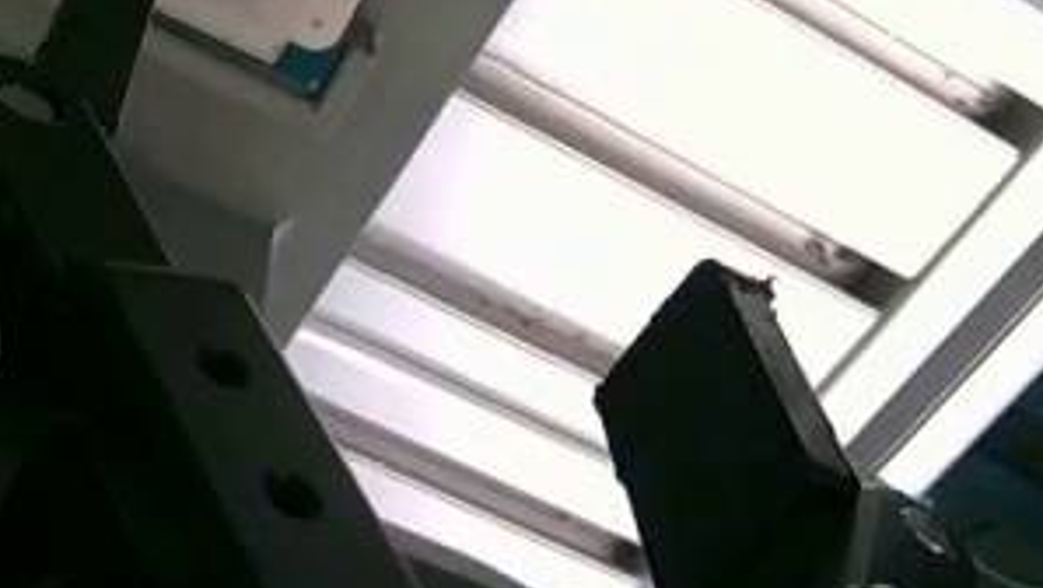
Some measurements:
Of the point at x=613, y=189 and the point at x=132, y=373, the point at x=613, y=189 is lower.
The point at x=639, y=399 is 107 mm above the table.
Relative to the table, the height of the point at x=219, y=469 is 163 mm.
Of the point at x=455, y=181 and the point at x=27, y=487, the point at x=455, y=181 is lower.
